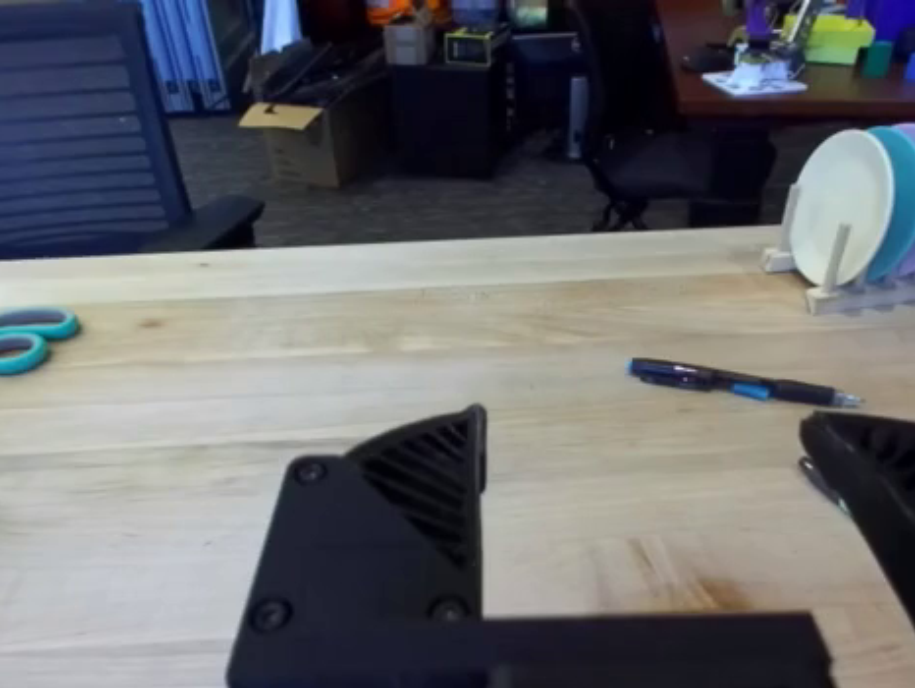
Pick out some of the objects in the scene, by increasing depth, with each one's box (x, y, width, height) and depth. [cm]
1. black pen: [628, 358, 236, 49], 44.5 cm
2. colored plate: [789, 130, 104, 155], 52.5 cm
3. green block: [862, 41, 31, 38], 132.5 cm
4. yellow bin: [783, 14, 93, 51], 137.4 cm
5. black mesh office chair: [569, 0, 207, 230], 181.6 cm
6. cardboard box: [383, 10, 53, 55], 246.6 cm
7. cardboard box: [240, 77, 151, 112], 259.6 cm

